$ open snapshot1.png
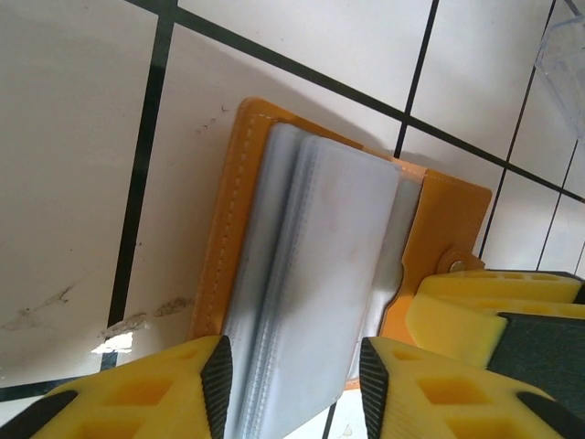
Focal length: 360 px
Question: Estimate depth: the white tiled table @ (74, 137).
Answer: 84 millimetres

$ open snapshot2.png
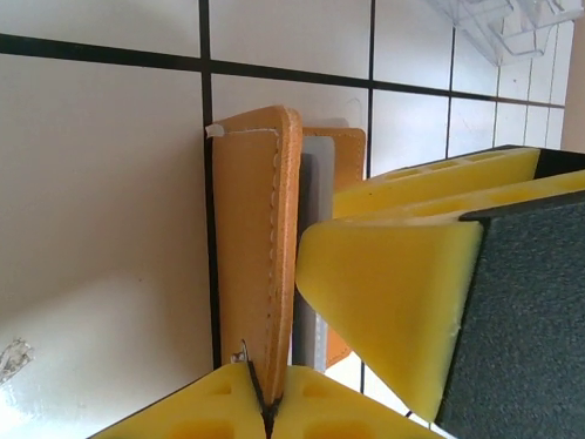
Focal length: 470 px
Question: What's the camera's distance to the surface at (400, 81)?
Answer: 236 millimetres

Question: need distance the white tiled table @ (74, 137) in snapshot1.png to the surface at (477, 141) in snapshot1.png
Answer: 181 millimetres

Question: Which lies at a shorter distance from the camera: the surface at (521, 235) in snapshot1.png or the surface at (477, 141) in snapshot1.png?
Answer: The surface at (477, 141) in snapshot1.png

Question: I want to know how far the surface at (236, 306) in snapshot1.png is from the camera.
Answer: 103 millimetres

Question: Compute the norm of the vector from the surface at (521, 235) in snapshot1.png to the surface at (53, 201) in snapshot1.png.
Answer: 270 millimetres

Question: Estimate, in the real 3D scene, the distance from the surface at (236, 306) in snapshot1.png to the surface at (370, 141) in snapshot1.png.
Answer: 82 millimetres

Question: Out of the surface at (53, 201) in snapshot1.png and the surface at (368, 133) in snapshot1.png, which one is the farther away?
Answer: The surface at (368, 133) in snapshot1.png

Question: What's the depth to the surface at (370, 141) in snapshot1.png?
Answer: 141 millimetres

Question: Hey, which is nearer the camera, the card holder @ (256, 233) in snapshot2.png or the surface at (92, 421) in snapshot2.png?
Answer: The card holder @ (256, 233) in snapshot2.png

